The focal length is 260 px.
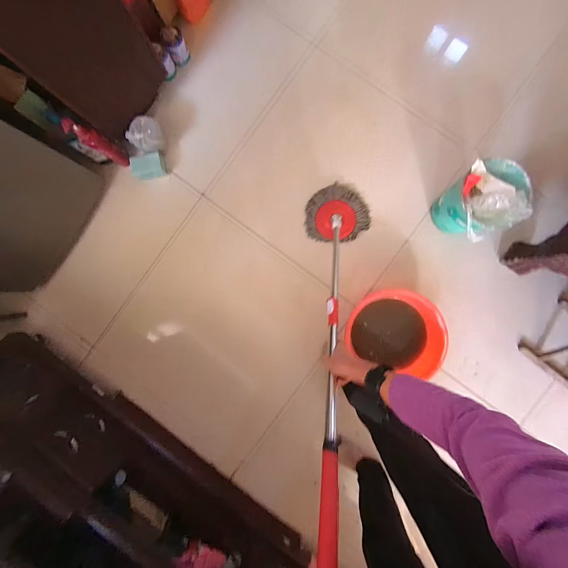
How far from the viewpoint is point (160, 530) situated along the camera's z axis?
3.072ft

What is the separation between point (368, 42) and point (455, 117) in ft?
1.65

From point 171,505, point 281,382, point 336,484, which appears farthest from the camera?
point 281,382

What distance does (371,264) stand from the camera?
1.08 metres

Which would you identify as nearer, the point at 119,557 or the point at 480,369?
the point at 119,557

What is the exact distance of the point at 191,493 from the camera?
107.5cm

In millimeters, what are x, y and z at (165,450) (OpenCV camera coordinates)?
(-524, 740, 1132)

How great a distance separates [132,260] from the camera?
1.30 meters

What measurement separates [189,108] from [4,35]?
559mm

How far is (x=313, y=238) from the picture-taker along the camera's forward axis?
1.09 meters

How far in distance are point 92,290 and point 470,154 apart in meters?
1.85

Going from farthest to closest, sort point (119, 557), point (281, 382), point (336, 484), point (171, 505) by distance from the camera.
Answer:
point (281, 382) → point (171, 505) → point (119, 557) → point (336, 484)

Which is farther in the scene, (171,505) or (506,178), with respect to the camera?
(171,505)

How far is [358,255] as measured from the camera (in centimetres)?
108.1

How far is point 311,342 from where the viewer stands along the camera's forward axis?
140.7cm

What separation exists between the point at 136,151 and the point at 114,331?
31.83 inches

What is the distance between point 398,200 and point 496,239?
40.8 cm

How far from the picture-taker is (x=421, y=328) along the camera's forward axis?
3.399 feet

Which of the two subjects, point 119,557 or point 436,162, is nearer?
point 119,557

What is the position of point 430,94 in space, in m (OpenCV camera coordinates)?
(0.636, -0.821, 1.106)

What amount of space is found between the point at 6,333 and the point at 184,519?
114.6cm

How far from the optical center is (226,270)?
1424mm

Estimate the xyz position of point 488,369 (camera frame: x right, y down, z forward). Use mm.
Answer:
(865, 362, 1078)
